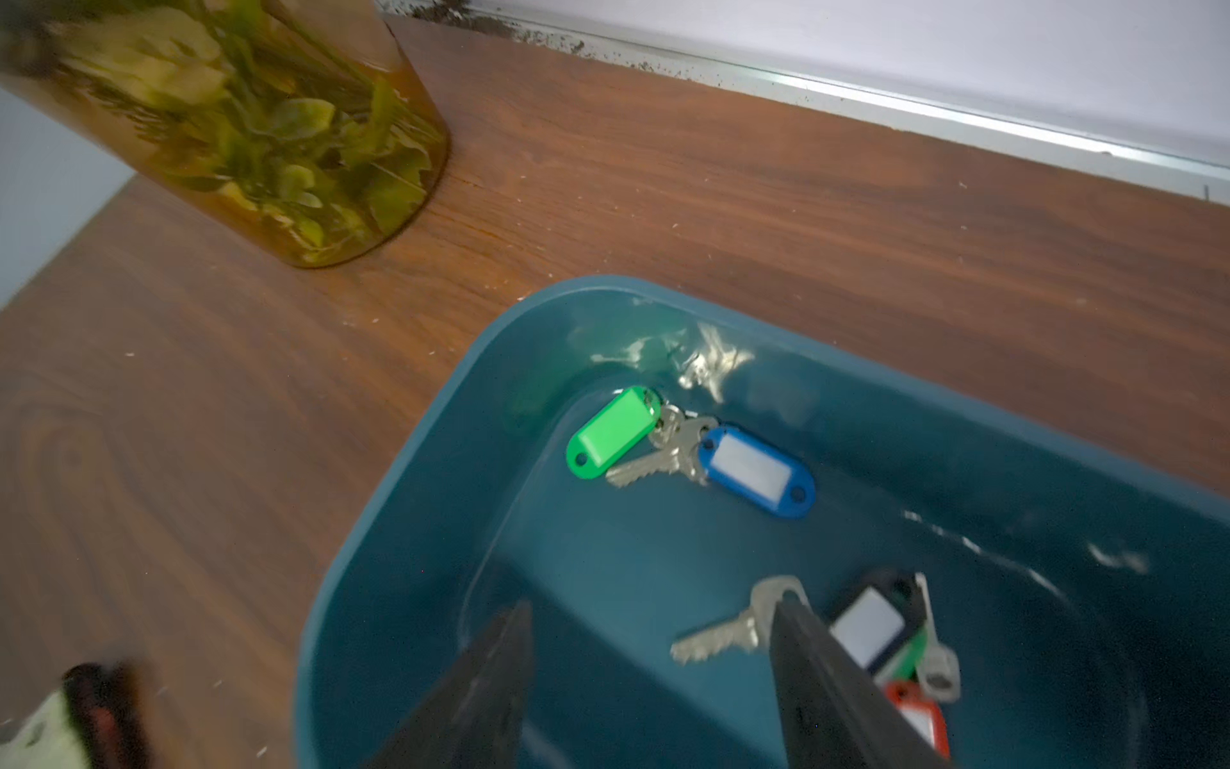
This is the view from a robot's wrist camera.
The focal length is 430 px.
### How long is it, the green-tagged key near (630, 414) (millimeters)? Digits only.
51

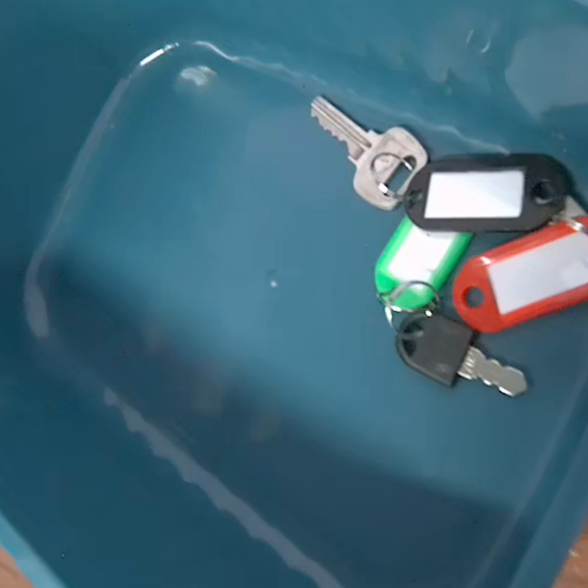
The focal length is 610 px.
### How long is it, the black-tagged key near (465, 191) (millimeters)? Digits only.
50

